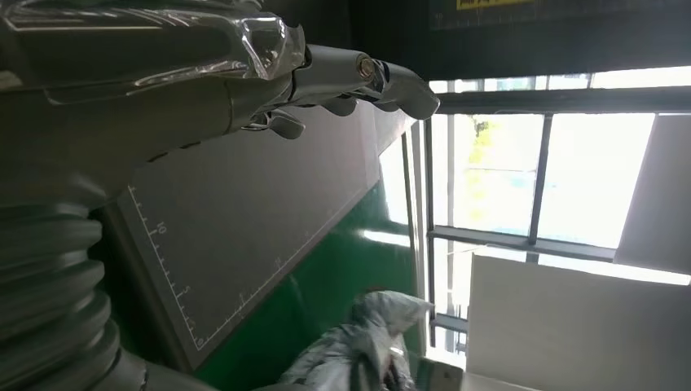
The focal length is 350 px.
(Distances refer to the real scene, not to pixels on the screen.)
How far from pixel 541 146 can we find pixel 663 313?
47.21 inches

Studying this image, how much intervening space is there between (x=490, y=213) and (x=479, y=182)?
10.86 inches

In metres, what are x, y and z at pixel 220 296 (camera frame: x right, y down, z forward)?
(-0.088, 0.068, 0.243)

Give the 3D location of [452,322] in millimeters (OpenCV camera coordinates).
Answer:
(1078, 1271, 3580)

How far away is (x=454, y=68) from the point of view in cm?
33.0

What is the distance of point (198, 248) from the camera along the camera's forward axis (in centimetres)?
22.4

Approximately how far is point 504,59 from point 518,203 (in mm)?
2616

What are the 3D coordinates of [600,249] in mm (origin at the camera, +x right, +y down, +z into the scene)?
(1727, 346, 2365)

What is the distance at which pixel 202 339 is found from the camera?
0.231 m

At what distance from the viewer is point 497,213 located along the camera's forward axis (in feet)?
9.107

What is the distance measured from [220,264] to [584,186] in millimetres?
2671

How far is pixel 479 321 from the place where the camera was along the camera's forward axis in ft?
8.258

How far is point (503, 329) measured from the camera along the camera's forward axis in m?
2.454

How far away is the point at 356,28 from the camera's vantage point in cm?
35.5

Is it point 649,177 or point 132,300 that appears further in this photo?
point 649,177

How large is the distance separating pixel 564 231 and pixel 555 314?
1.966 feet

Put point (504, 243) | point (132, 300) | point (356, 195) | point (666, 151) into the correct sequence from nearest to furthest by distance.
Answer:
point (132, 300), point (356, 195), point (666, 151), point (504, 243)

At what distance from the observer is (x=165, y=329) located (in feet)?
0.677

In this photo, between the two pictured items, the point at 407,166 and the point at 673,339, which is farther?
the point at 673,339

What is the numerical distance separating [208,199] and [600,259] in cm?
278.2

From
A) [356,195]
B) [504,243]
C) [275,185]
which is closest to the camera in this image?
[275,185]

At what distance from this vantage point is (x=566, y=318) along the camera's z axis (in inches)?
88.50

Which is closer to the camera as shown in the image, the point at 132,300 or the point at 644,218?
the point at 132,300
